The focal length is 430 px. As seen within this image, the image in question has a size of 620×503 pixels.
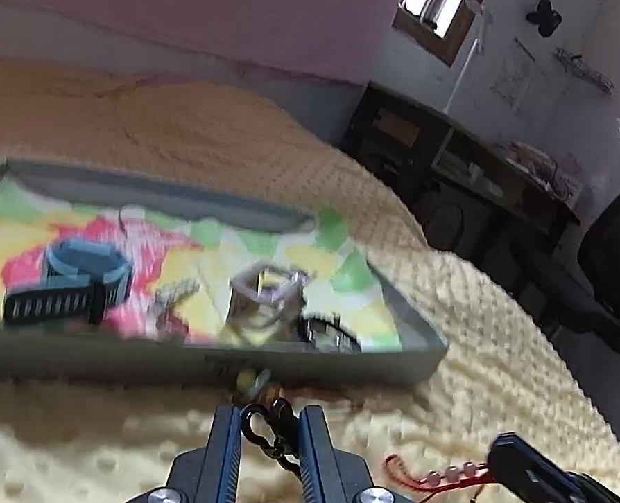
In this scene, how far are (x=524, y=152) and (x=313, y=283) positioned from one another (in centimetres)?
160.3

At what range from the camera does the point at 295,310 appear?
284 millimetres

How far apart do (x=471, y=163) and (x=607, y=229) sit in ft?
2.315

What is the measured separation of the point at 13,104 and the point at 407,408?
86.7 centimetres

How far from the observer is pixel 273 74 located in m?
1.169

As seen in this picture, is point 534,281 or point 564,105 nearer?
point 534,281

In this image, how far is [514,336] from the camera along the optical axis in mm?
455

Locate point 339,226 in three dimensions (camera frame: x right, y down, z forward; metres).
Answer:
(0.032, -0.028, 0.466)

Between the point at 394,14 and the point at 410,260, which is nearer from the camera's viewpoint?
the point at 410,260

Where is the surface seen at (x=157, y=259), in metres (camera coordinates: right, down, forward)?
(-0.119, 0.005, 0.320)

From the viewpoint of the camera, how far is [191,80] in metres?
1.054

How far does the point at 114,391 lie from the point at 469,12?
1.653m

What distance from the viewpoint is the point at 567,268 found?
65.59 inches

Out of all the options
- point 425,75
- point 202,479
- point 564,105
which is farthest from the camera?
point 564,105

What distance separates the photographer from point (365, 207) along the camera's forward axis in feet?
2.357

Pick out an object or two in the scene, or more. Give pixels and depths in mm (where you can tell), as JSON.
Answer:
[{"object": "grey tray", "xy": [67, 362], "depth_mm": 171}, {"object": "red beaded cord bracelet", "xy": [440, 481]}, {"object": "blue-grey watch", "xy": [74, 285], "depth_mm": 165}]

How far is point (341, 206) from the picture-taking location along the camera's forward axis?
0.693 m

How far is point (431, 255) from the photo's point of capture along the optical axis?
61.3 cm
